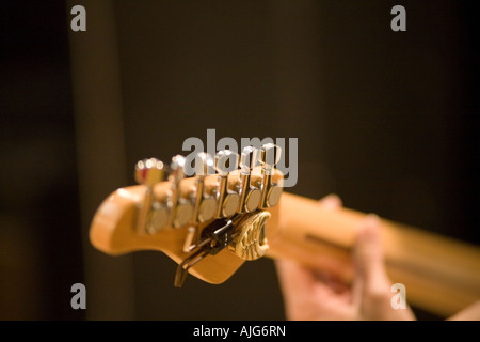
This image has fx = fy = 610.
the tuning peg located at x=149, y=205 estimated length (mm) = 46
